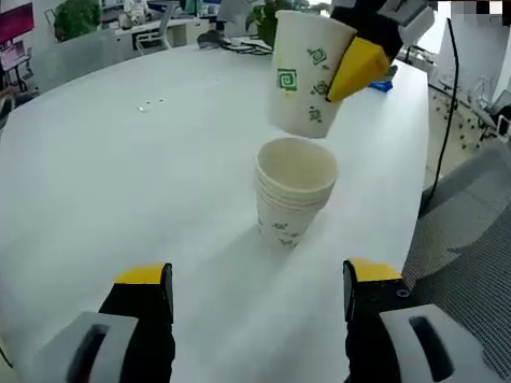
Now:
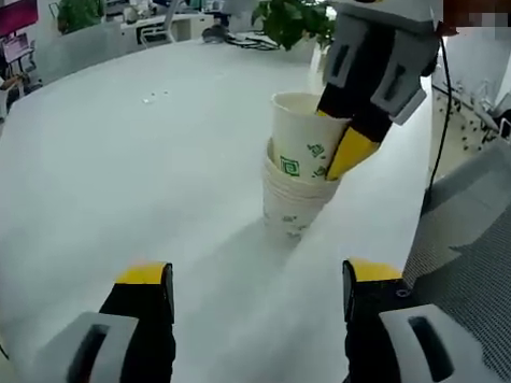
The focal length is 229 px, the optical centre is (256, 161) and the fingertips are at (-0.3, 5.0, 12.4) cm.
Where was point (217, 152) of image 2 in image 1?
[212, 160]
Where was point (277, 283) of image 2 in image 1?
[274, 287]
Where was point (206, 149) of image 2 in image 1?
[201, 156]
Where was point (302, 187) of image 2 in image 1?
[295, 196]
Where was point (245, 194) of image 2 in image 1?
[240, 201]
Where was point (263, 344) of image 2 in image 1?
[261, 347]
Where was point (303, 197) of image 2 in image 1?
[296, 205]
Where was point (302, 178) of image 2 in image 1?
[296, 184]
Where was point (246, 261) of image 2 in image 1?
[243, 267]
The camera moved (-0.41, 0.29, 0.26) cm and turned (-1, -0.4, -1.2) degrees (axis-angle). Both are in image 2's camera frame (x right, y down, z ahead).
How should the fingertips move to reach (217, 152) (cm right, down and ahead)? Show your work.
Match in image 1: (212, 160)
Lens distortion: small
With the camera's turn undone = (212, 160) rotated by (1, 0.4, 1.2) degrees = (214, 155)
Parallax in x = 214 − 217 = -3 px, too small to triangulate
Depth ≈ 36.0 cm
Right of the camera = (x − centre x) × depth / focal length = (217 − 256) × 36.0 / 229 = -6.1 cm
Down from the camera = (y − centre y) × depth / focal length = (152 − 161) × 36.0 / 229 = -1.4 cm
From the fingertips = (right, down, depth) − fingertips = (-6.1, -1.4, 36.0) − (-0.3, 5.0, 12.4) = (-5.8, -6.4, 23.6) cm
Between the fingers? no
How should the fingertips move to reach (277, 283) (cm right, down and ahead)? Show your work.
Match in image 1: (274, 287)
Lens distortion: too large to triangulate
Depth ≈ 20.8 cm
Right of the camera ≈ 2.1 cm
Down from the camera ≈ 12.4 cm
From the fingertips = (right, down, depth) − fingertips = (2.1, 12.4, 20.8) − (-0.3, 5.0, 12.4) = (2.4, 7.4, 8.4) cm
Between the fingers? no
